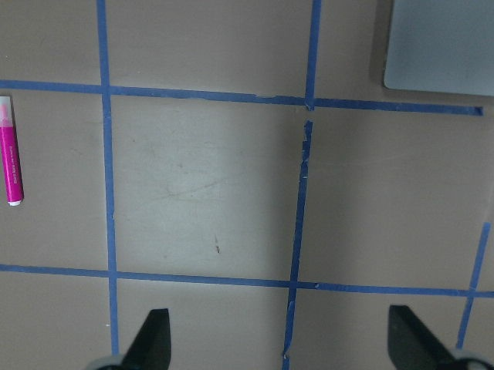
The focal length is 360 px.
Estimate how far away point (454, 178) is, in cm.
45.2
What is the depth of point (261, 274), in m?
0.490
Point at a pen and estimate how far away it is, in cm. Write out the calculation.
Pixel: (11, 150)
Edge pixels: (2, 95), (16, 205)
Span in the image = √((16 − 2)² + (205 − 95)²) = 111 px
Actual span ≈ 13.6 cm
Depth = focal length × actual span ÷ span in the image = 360 × 13.6 ÷ 111 = 44.1 cm
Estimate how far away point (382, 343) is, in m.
0.522
